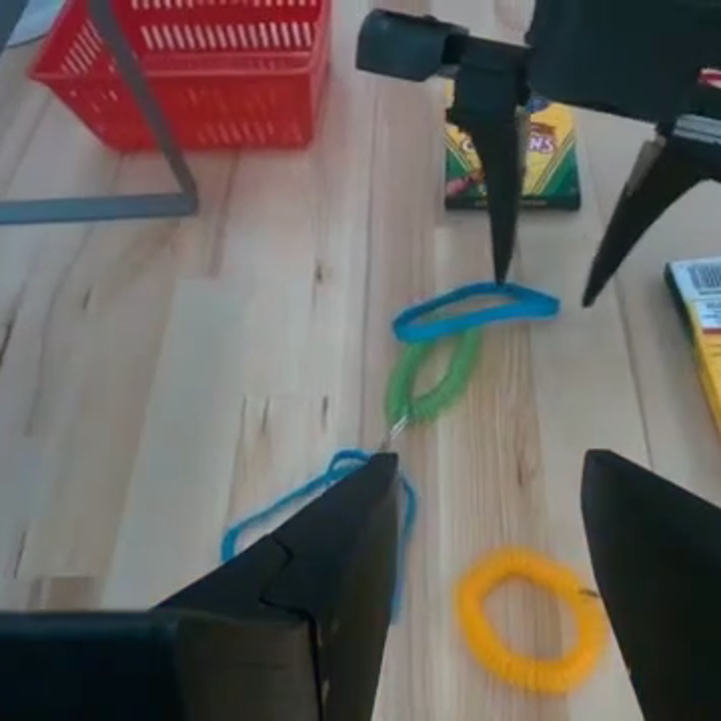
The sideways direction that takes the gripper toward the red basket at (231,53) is left.
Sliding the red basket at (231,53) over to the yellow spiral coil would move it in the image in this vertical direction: down.
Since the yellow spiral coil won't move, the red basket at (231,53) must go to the right in the image to meet it.
